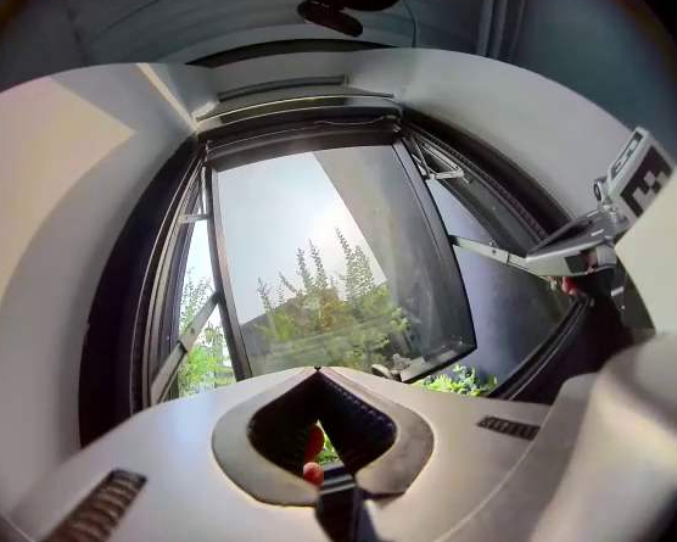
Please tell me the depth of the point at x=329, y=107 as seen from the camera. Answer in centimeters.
48.5 centimeters.
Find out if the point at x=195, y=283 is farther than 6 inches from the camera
Yes.
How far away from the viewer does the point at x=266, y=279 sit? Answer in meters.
0.456 meters.
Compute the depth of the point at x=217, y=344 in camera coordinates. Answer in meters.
0.361 meters.
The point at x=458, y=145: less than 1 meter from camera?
Yes.
